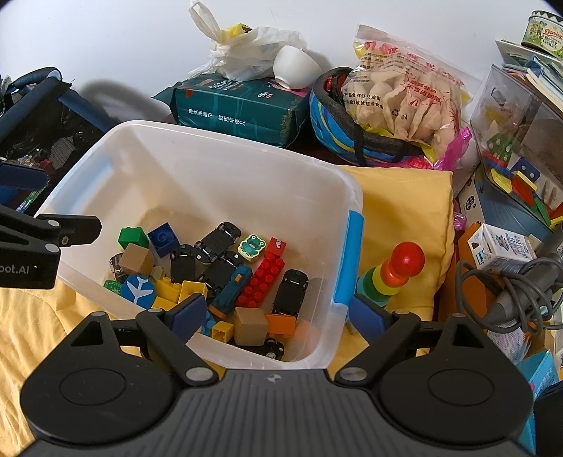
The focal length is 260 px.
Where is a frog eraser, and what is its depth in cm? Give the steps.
Location: (251, 245)
Edges: (243, 257), (259, 237)
Span in the image = √((259 - 243)² + (257 - 237)²) = 26 px
Physical span ≈ 3.1 cm
Distance from the camera = focal length · physical span / span in the image = 260 · 3.1 / 26 = 31.0 cm
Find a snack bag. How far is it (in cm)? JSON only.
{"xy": [404, 98], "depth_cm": 32.4}
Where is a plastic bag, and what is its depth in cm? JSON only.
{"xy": [246, 52], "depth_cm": 39.8}
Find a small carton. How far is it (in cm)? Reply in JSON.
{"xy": [503, 246], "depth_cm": 22.0}
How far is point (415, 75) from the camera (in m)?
0.328
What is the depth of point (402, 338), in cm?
7.2
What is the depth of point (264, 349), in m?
0.242
